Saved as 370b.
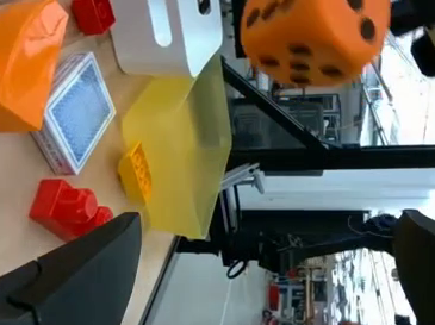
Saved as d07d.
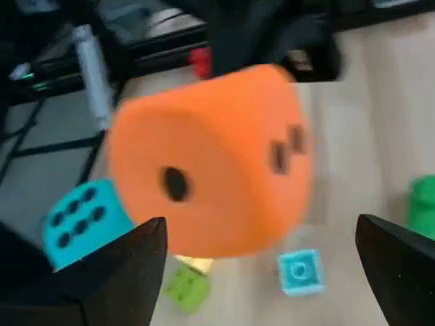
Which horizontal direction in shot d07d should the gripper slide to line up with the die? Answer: left
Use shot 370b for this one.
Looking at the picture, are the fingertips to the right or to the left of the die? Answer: left
